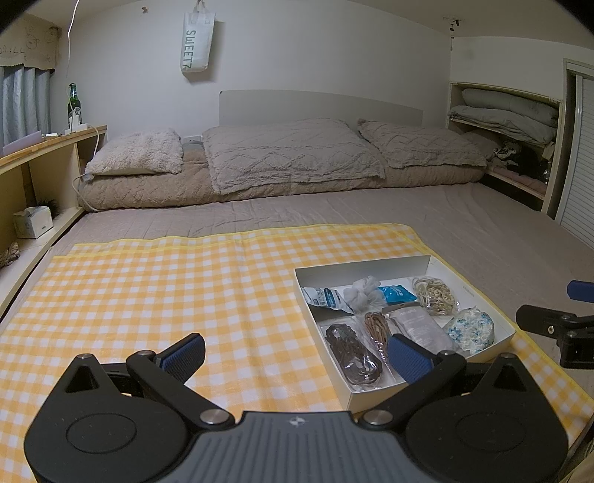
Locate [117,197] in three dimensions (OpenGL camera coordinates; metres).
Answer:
(-0.628, 0.259, -0.800)

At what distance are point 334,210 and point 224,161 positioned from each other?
43.4 centimetres

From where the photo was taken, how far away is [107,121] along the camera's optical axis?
93.0cm

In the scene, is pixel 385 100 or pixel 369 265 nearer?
pixel 369 265

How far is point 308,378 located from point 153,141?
97.2cm

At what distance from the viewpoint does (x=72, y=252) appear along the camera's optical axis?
559 mm

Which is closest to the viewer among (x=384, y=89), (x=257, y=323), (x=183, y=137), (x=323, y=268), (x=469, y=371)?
(x=469, y=371)

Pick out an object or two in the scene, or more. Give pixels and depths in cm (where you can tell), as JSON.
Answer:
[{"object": "wooden shelf", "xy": [44, 148]}, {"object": "green bottle", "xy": [73, 101]}, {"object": "yellow checked cloth", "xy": [167, 290], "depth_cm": 50.2}, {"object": "shallow white box", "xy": [371, 268], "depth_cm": 53.2}]

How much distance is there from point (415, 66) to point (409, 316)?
157.0 cm

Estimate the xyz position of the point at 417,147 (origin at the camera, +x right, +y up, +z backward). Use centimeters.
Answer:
(57.7, 58.9, -113.5)

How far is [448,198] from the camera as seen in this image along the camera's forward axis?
3.405ft

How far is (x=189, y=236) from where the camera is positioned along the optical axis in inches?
27.58

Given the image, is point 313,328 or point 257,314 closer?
point 313,328

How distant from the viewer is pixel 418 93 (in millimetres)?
1279

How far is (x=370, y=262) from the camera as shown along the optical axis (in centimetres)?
52.5

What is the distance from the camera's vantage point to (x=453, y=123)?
4.599ft

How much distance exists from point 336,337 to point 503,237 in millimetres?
762

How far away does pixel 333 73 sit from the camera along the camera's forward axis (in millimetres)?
1124
